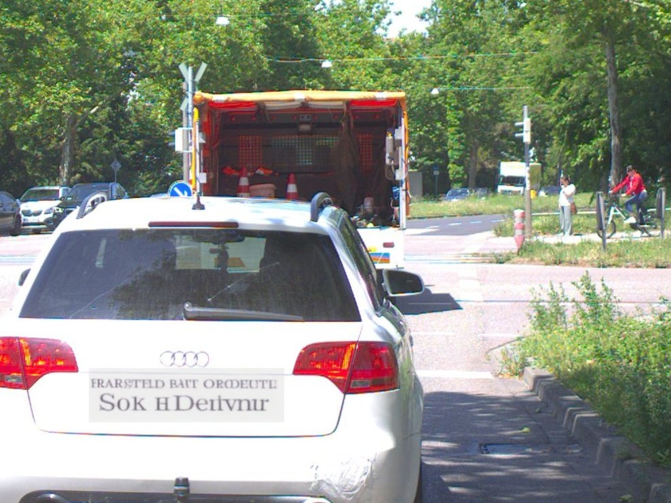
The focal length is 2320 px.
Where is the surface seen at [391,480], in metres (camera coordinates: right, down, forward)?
(0.19, 0.78, 8.05)

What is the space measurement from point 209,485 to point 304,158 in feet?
62.8

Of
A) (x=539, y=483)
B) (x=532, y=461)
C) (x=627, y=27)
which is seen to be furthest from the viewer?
(x=627, y=27)

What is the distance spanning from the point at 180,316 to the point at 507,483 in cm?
417

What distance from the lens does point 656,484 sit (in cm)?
1094

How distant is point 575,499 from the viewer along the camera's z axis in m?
11.2

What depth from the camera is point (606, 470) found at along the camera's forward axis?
12376 mm

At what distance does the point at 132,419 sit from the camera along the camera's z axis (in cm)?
810

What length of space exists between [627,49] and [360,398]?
211ft

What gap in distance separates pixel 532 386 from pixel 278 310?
30.1 feet

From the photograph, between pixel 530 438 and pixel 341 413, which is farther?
pixel 530 438

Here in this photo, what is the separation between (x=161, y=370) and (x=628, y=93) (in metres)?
64.4

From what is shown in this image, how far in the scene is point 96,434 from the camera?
26.4 ft

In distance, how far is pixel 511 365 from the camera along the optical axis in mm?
19139

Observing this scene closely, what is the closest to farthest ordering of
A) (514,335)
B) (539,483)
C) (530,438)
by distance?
(539,483), (530,438), (514,335)

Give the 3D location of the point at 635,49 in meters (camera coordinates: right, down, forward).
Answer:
(9.18, -6.16, 71.66)

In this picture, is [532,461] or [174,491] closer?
[174,491]

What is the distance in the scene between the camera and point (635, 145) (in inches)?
2818

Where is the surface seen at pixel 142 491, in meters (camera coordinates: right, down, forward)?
(-0.66, 0.82, 7.97)

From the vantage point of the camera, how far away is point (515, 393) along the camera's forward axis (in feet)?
54.3

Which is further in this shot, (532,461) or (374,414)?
(532,461)

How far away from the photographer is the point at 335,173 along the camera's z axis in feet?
88.6

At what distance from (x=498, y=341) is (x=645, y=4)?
140ft
